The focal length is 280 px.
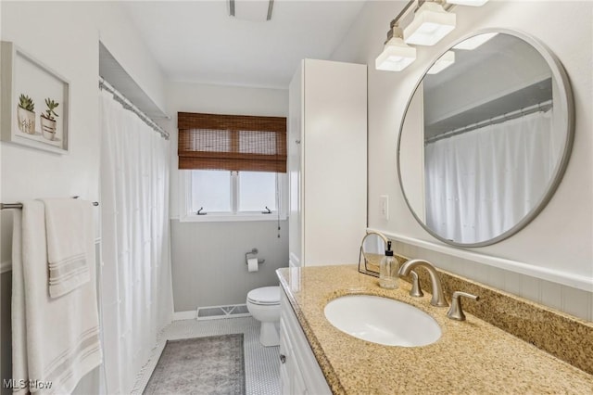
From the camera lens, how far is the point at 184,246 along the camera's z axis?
2889mm

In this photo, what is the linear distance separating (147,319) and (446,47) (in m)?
2.59

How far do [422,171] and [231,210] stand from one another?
7.36 ft

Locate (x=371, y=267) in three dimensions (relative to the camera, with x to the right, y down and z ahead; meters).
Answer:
(0.38, 0.35, 1.40)

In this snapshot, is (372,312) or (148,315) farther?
(148,315)

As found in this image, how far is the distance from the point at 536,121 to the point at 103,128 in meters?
1.88

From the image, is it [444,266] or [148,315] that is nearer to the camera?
[444,266]

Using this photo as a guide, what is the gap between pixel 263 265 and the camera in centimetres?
302

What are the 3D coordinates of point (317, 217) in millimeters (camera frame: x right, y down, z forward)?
(124, 119, 1654)

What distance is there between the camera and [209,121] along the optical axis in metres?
2.86

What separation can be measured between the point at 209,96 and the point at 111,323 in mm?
2220

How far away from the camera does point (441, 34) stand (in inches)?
39.2

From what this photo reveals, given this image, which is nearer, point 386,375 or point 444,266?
point 386,375

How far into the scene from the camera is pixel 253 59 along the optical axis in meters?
2.40

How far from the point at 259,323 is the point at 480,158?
8.26 ft

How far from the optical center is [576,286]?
0.65 m

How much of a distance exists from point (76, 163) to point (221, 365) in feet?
5.58

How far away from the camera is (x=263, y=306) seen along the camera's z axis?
2.34m

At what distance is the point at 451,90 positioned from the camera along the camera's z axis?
106cm

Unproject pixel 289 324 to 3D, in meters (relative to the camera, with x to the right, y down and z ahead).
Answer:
(-0.03, 0.55, 1.19)

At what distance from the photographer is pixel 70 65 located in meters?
1.17

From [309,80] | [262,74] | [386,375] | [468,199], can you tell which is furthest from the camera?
[262,74]

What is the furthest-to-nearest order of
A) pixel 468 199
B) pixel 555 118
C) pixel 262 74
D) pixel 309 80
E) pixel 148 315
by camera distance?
pixel 262 74, pixel 148 315, pixel 309 80, pixel 468 199, pixel 555 118
